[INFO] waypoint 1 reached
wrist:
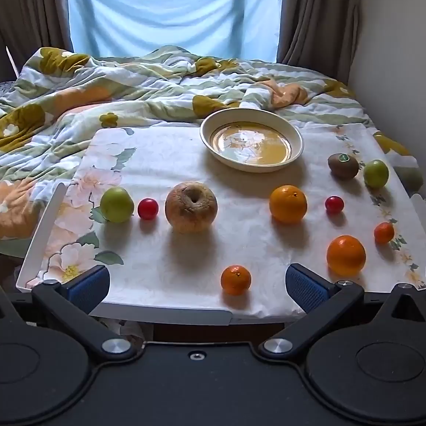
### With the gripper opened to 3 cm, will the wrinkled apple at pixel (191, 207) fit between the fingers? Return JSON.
{"estimate": false}

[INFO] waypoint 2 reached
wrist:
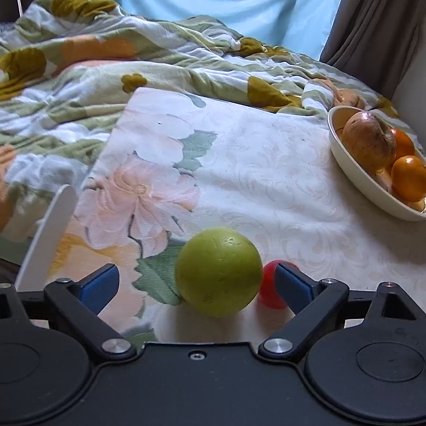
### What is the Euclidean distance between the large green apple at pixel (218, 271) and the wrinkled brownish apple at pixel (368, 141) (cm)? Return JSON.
{"estimate_cm": 22.0}

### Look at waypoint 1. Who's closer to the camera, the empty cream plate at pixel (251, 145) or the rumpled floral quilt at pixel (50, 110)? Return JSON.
{"estimate": "empty cream plate"}

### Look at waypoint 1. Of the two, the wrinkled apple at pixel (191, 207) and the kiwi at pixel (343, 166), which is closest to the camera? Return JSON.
{"estimate": "wrinkled apple"}

